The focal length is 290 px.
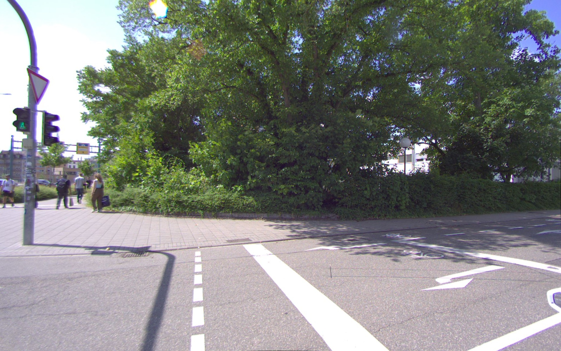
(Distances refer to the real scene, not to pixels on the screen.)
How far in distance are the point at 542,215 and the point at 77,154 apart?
5542 centimetres

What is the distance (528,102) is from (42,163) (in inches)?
1514

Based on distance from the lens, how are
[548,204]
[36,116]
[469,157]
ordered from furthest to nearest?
[548,204], [469,157], [36,116]

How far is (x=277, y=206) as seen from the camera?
39.6ft

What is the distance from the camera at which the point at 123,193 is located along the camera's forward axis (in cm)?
1336

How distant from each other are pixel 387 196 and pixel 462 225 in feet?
10.6

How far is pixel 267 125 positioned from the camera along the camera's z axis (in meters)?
14.0

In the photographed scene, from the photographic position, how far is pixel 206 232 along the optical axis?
9.23m

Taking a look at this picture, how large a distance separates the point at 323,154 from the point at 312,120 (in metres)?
1.64

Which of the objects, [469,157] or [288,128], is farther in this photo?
[469,157]

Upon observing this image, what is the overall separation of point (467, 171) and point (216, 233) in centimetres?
1702

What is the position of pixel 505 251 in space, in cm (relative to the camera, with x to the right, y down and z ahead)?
(527, 168, 681)

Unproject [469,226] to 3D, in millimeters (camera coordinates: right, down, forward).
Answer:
(7542, 1898, 11578)

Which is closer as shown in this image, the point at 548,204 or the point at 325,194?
the point at 325,194

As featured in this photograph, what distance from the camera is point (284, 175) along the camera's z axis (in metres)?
12.1

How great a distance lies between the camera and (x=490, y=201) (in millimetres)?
17609

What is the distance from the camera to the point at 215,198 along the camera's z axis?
39.4 ft

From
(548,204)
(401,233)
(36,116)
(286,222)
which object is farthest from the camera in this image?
(548,204)

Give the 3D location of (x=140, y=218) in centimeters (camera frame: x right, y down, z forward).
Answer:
(-587, 164, 1190)

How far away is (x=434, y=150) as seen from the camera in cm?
2258

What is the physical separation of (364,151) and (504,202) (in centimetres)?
1235

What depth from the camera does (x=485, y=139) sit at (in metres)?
18.1

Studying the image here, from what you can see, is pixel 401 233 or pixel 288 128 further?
pixel 288 128
